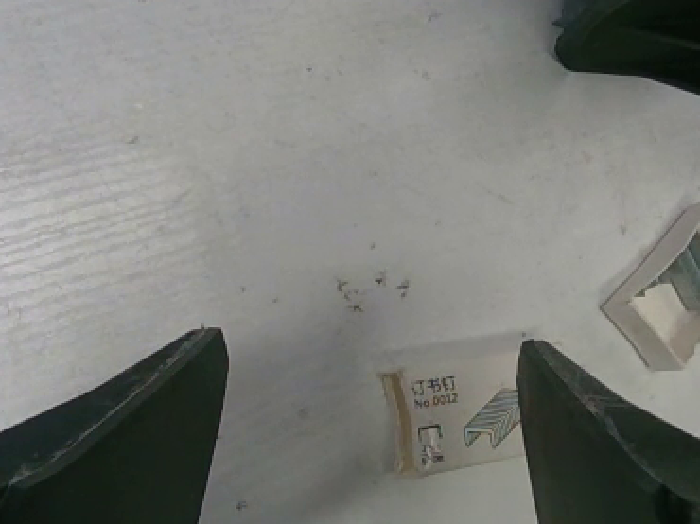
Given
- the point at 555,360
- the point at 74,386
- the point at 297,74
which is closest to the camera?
the point at 555,360

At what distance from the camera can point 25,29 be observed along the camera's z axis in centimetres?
19.5

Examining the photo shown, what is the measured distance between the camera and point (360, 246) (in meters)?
0.216

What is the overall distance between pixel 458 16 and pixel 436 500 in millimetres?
148

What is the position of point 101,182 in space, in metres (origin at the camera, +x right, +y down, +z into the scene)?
(-0.064, -0.021, 0.197)

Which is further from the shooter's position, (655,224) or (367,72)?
(655,224)

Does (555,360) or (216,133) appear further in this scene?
(216,133)

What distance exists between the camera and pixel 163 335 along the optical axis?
0.198m

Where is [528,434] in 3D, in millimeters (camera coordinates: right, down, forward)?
(33, 31, 134)

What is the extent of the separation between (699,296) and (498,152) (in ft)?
0.285

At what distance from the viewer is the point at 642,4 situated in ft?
0.635

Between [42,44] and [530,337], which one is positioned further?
[530,337]

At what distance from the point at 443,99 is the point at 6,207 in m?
0.126

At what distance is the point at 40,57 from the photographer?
0.195 meters

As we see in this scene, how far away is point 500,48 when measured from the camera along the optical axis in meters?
0.236

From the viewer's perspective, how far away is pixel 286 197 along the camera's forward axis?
0.211 metres

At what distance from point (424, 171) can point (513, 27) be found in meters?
0.059

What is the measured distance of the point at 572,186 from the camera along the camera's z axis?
23.9cm

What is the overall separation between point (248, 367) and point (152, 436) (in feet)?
0.306

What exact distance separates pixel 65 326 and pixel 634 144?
187mm

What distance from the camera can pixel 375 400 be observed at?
0.699ft

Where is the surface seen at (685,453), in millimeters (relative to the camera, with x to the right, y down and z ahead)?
(40, 22, 85)

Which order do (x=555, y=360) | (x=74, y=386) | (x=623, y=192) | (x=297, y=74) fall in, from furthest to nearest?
1. (x=623, y=192)
2. (x=297, y=74)
3. (x=74, y=386)
4. (x=555, y=360)
